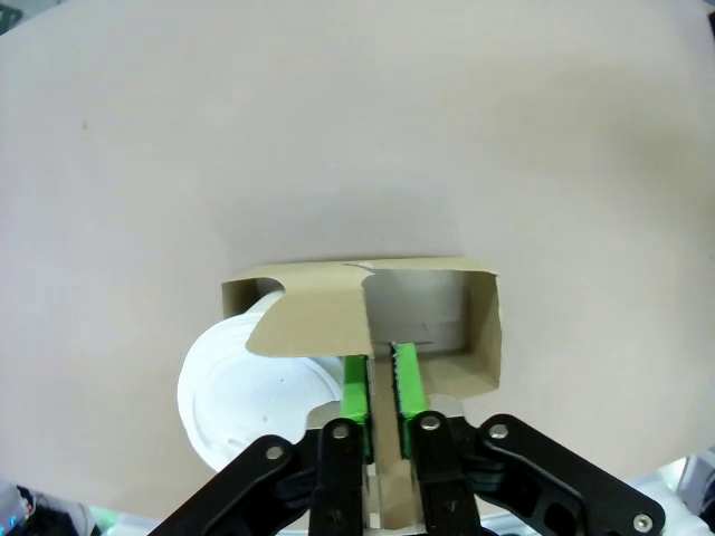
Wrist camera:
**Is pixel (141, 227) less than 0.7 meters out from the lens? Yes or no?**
Yes

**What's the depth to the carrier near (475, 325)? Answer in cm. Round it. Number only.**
34

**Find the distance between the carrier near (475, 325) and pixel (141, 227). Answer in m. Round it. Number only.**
0.31

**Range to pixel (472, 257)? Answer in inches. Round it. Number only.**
13

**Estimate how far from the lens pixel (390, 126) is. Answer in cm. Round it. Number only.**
32

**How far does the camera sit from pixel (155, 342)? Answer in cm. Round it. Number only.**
34

